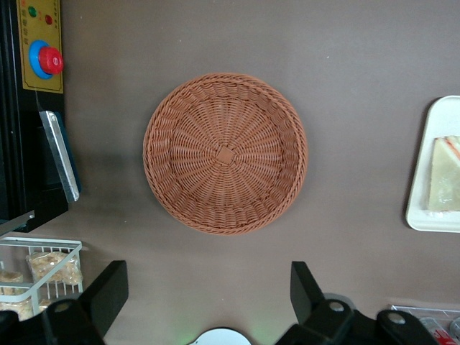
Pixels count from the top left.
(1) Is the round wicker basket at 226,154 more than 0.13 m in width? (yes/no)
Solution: Yes.
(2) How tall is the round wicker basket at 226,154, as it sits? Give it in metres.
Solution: 0.058 m.
